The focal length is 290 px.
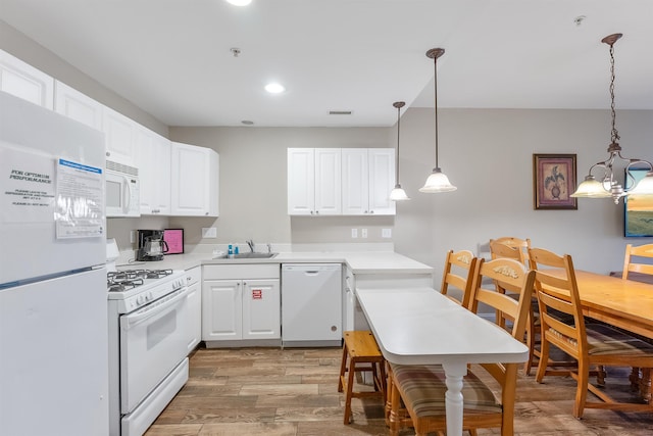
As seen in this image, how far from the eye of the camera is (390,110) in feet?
9.81

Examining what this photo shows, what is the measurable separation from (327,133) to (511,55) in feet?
6.27

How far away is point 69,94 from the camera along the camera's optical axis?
1744mm

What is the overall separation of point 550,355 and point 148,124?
4.58 m

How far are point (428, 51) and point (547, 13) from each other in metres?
0.80

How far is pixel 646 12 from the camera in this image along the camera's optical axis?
1878 mm

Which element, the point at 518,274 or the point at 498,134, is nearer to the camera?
the point at 518,274

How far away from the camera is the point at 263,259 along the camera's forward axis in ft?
9.28

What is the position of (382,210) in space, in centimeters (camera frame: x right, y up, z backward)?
(62, 8, -319)

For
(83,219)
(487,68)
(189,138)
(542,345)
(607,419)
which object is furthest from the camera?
(189,138)

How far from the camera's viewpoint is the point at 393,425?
1.52 metres

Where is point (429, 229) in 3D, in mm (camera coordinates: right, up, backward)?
(1245, -136, -3482)

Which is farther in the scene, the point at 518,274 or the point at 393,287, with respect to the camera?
the point at 393,287

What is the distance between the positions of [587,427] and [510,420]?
113cm

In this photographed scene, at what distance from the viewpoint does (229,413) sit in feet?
6.23

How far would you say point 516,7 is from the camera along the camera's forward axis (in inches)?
71.6

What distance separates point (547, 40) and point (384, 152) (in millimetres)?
1570

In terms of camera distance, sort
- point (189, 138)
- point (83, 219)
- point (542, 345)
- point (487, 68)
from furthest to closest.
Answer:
point (189, 138) → point (487, 68) → point (542, 345) → point (83, 219)

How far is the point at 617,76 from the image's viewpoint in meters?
2.72

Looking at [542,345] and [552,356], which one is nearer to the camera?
[542,345]

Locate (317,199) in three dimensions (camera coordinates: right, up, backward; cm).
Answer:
(-10, 20, -317)

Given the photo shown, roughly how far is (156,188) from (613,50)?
13.5 ft

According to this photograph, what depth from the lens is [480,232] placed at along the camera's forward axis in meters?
3.49
